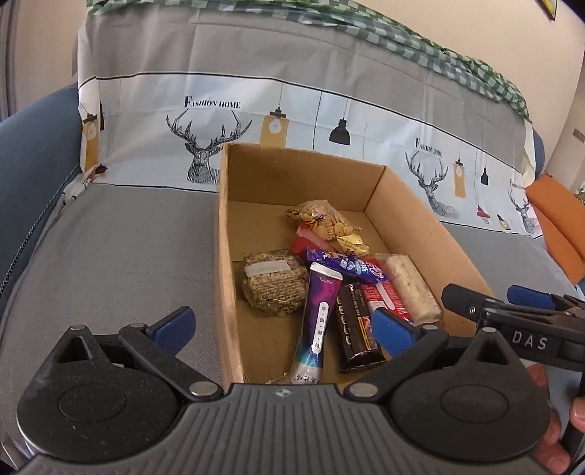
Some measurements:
1. Distance from camera: which is greater, the point at (365, 100) or the point at (261, 339)?
The point at (365, 100) is the more distant one.
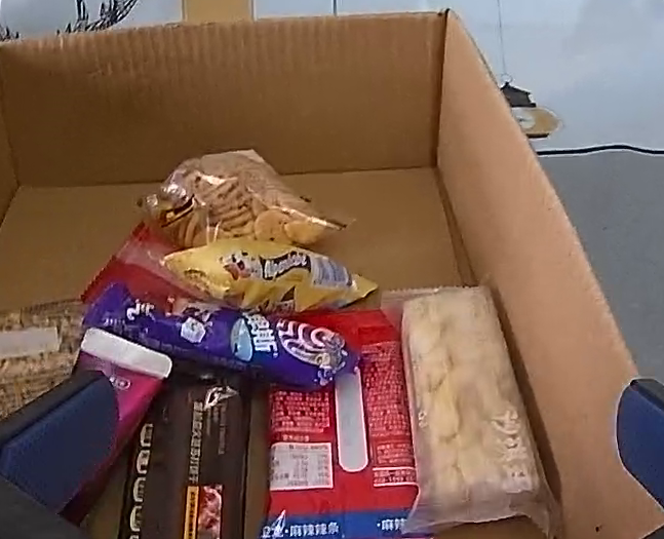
2. Distance from camera: which is greater, the point at (588, 295) or the point at (210, 360)?
The point at (210, 360) is the more distant one.
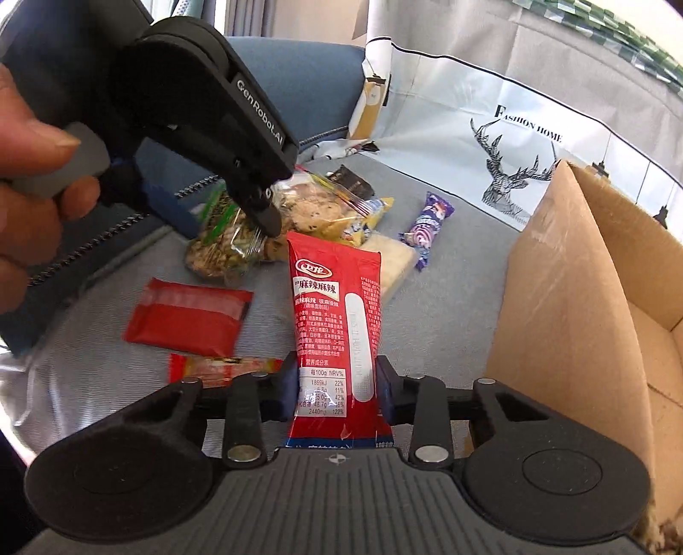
3. Distance from camera: which is greater, the point at (221, 408) or the point at (366, 436)?
The point at (366, 436) is the more distant one.
